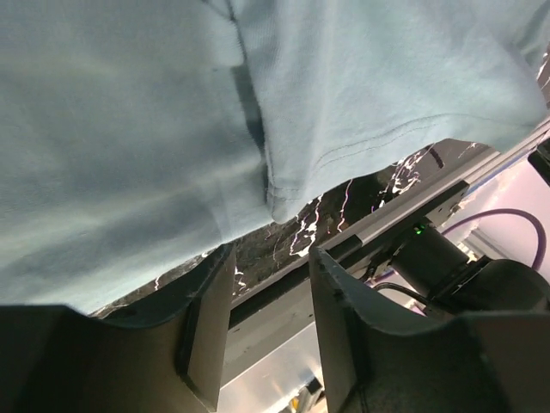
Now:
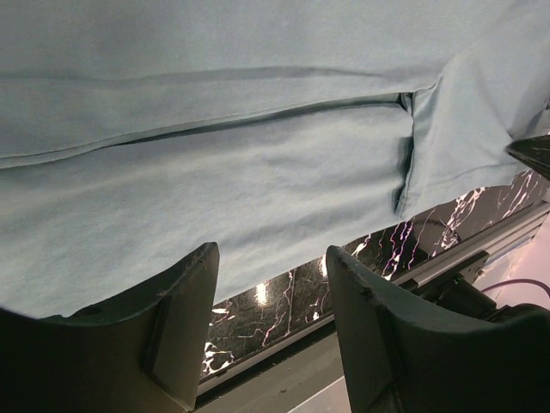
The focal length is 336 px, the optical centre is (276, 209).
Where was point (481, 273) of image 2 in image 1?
[457, 208]
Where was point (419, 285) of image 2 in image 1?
[364, 242]
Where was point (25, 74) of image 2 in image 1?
out of view
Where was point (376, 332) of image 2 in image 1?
on the gripper
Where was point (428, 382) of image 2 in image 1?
on the gripper
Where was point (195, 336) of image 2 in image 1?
on the gripper
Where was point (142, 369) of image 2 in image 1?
on the gripper
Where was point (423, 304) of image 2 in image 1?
on the gripper
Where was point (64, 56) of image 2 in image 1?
out of view
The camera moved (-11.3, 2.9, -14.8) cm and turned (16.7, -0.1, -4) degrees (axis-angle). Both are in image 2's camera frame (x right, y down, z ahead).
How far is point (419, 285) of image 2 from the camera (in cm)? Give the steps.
In image 1: (364, 242)
Lens distortion: small
Without the rotation = (364, 242) rotated by (-16.7, 0.1, 4) degrees = (365, 354)
Disparity in y = 354 − 285 = 69 px
Pixels from centre = 354 − 209 = 145 px
Depth = (focal length × move down − pixels from centre × move ahead) / disparity = (336 × 2.9 − 145 × (-14.8)) / 69 = (974.4 − (-2146)) / 69 = 3120.4 / 69 = 45.2 cm
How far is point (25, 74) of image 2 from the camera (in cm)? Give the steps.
In image 1: out of view, so can't triangulate
Depth by eye ≈ 12.3 cm
